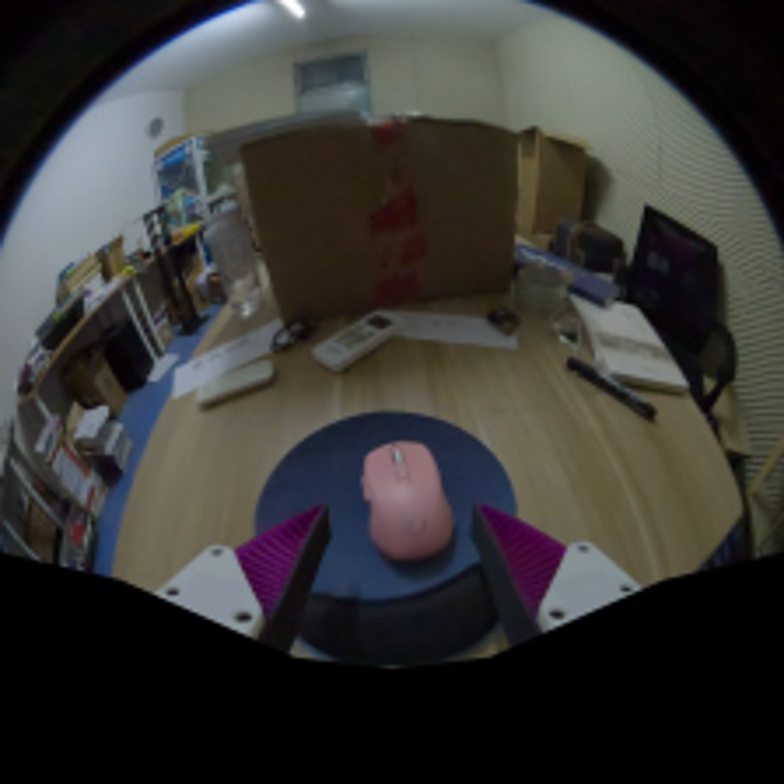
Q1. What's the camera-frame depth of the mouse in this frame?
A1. Estimated at 7.9 inches.

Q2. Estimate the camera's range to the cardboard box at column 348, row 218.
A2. About 15.0 inches from the camera.

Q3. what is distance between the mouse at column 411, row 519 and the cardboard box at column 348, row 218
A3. Somewhere around 15.2 inches.

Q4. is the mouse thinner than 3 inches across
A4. Yes.

